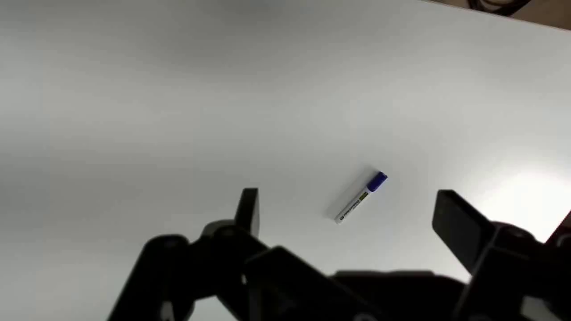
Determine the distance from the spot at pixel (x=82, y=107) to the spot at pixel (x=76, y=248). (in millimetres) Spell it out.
Two hundred eighty-four millimetres.
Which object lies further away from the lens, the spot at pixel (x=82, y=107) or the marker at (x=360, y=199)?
The marker at (x=360, y=199).
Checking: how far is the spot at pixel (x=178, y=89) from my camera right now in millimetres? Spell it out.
Four hundred seventy millimetres.
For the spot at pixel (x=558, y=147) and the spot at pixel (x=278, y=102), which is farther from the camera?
The spot at pixel (x=558, y=147).
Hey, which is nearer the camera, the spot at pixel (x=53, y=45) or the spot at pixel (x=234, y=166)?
The spot at pixel (x=53, y=45).
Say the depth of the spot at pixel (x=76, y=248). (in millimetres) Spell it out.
Five hundred ninety-eight millimetres.
